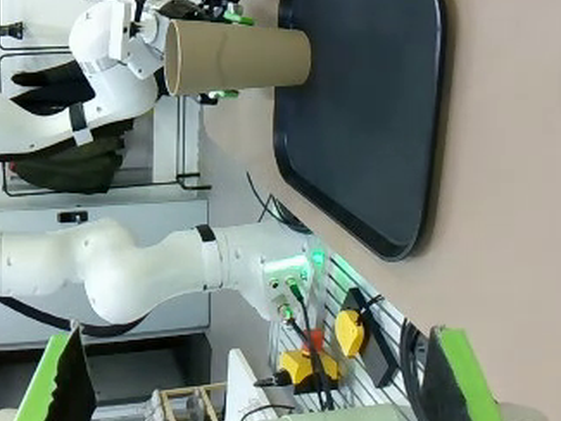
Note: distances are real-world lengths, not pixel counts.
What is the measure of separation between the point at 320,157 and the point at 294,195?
0.090 m

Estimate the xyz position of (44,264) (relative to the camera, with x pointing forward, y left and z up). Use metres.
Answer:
(0.928, 0.367, -0.088)

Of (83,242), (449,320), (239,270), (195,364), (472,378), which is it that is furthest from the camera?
(195,364)

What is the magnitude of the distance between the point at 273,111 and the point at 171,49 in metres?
0.193

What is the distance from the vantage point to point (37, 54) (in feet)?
13.010

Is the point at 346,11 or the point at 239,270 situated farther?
the point at 239,270

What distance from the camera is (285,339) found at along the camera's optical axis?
123.0 cm

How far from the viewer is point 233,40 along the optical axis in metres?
0.659

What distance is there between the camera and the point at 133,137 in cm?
440.7

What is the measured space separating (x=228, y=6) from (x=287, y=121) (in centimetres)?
16.3

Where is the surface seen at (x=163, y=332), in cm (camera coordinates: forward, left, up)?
(470.6, 89.4, -94.3)

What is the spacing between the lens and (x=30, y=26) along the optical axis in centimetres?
392.2

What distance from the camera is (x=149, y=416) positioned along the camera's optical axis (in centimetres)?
379.3

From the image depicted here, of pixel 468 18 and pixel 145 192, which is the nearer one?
pixel 468 18

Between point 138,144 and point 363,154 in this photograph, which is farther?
point 138,144

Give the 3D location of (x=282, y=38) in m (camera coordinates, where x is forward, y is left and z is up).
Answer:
(0.687, -0.003, 0.193)

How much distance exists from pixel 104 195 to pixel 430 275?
4.029m

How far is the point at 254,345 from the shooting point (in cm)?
379.8

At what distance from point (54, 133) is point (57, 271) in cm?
22.2

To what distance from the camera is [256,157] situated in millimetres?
912

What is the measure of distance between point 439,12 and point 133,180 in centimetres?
424.6

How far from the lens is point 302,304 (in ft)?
3.445

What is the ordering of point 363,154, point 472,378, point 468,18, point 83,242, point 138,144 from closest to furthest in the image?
point 472,378 < point 468,18 < point 363,154 < point 83,242 < point 138,144
